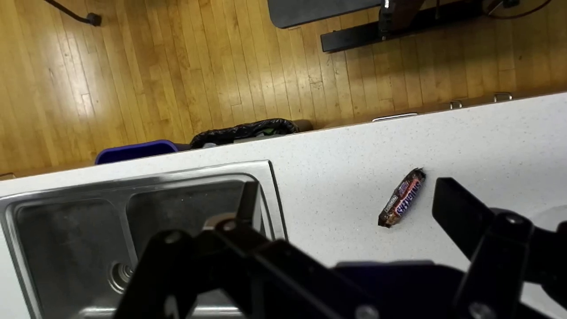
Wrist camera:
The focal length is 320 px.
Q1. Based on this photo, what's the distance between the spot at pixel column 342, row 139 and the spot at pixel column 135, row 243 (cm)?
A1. 58.6 centimetres.

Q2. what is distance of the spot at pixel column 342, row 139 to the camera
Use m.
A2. 0.636 metres.

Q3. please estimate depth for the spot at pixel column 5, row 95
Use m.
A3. 1.956 metres.

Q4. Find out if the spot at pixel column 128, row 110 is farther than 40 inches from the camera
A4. Yes.

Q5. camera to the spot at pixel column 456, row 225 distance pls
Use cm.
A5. 14.0 centimetres.

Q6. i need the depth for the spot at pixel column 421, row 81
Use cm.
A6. 139.8 centimetres.

